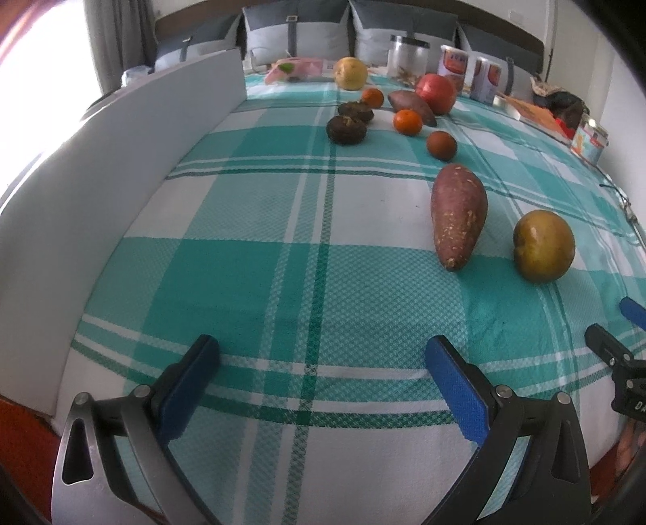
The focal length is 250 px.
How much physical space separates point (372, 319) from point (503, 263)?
0.102m

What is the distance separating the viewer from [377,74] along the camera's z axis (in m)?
0.445

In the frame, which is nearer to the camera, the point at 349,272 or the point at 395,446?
the point at 395,446

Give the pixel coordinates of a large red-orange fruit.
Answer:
[437, 93]

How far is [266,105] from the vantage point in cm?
30.6

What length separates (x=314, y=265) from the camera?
0.138 meters

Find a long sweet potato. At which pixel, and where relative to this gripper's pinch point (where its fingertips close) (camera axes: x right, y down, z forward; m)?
[458,216], offset (0.077, -0.063, -0.010)

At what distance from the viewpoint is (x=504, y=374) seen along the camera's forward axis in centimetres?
9.3

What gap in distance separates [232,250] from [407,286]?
0.341ft

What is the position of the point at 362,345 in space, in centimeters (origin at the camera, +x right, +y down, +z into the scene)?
(2.0, 3.6, 11.0)

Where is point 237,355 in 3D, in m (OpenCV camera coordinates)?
(-0.039, 0.042, 0.108)

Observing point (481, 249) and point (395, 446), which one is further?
point (481, 249)

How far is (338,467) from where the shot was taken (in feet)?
0.256

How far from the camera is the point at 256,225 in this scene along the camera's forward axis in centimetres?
15.7

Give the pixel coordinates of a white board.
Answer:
[101, 162]

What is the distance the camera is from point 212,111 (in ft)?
0.817

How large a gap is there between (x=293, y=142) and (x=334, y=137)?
0.041m

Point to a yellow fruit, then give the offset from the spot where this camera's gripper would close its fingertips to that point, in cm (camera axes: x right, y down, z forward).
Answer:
[350, 73], offset (5.2, -35.6, 18.9)

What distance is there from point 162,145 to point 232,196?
0.106m

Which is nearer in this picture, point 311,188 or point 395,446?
point 395,446

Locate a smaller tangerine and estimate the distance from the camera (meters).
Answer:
[372, 97], 0.278 meters

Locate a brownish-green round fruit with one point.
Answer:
(544, 245)

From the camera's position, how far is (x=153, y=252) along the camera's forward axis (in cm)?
14.7
